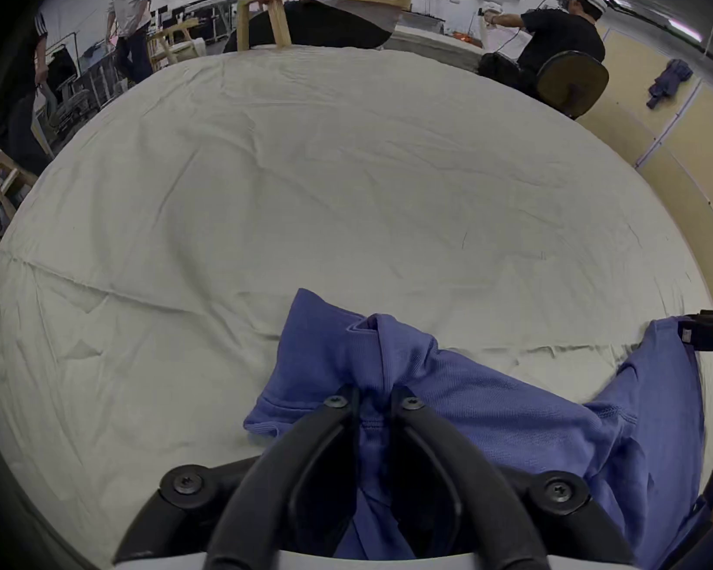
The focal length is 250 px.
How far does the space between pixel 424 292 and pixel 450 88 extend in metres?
0.423

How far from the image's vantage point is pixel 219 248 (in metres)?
0.131

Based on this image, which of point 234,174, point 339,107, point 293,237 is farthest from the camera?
point 339,107

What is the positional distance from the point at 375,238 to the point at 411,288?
3.7 centimetres

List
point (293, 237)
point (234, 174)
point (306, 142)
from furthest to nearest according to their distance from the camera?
point (306, 142) > point (234, 174) > point (293, 237)

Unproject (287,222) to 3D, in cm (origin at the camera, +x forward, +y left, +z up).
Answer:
(14.4, 4.2, 3.7)

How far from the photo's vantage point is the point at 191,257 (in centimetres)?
12.7

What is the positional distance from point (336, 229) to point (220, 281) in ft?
0.238

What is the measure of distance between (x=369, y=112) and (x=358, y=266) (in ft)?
0.659

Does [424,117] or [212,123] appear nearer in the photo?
[212,123]

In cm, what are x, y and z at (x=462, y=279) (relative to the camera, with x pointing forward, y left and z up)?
(13.7, -6.3, 0.3)

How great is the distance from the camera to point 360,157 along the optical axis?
0.594 feet

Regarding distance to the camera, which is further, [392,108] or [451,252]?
[392,108]

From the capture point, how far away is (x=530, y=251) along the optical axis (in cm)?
15.5

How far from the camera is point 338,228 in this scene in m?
0.145

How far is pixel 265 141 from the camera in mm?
184

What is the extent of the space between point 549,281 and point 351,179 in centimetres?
16.5

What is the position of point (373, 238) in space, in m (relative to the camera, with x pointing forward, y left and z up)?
(0.144, -0.010, 0.027)

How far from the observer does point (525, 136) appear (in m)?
0.270

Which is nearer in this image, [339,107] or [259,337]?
[259,337]

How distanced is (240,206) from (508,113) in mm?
459

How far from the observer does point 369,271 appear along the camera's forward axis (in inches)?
5.25

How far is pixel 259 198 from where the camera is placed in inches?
5.96
